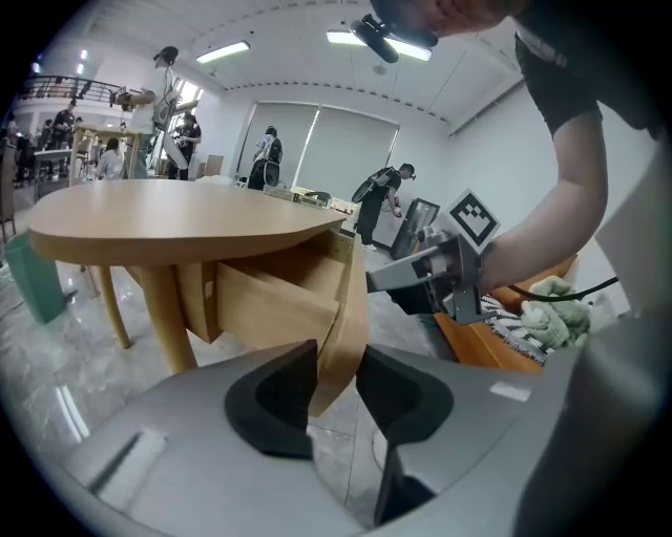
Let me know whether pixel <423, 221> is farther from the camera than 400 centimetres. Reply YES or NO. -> NO.
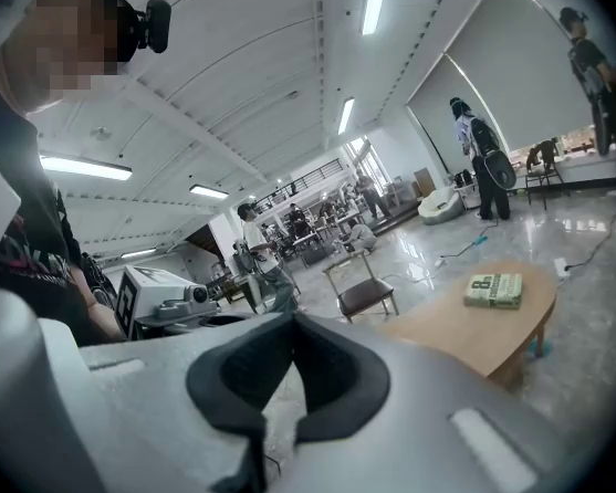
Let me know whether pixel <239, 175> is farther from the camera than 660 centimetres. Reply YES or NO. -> NO.
